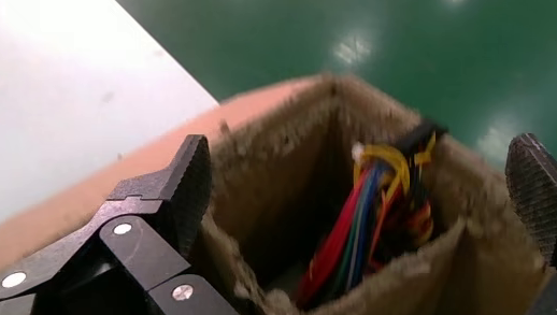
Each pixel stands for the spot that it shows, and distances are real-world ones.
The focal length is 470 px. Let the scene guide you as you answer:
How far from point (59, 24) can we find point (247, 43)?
3.286 ft

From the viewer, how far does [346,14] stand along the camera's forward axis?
1.809m

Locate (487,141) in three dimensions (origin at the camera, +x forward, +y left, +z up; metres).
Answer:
(1.412, -0.657, 0.049)

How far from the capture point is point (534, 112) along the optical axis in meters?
1.485

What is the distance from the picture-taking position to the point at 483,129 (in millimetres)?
1440

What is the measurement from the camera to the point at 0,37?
72.4 centimetres

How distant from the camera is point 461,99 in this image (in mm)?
1525

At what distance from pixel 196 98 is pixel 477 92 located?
3.950 ft

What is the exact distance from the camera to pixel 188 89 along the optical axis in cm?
66.5

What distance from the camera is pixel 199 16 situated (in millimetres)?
1800

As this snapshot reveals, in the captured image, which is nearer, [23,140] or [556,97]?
[23,140]

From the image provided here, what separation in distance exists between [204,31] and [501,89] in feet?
3.582

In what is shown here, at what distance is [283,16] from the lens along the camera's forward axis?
5.912 ft

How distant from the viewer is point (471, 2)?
186.1 cm

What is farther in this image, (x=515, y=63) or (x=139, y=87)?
(x=515, y=63)

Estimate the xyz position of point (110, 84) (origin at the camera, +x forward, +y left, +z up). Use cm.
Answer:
(66.7, 23.0, 10.2)

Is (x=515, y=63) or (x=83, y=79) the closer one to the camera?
(x=83, y=79)

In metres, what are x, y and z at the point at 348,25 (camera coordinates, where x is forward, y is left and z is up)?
(1.771, -0.274, 0.514)

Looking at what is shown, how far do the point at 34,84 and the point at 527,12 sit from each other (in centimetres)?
186.9

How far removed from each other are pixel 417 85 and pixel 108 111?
1178 millimetres

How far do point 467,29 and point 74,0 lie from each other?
1.469 m
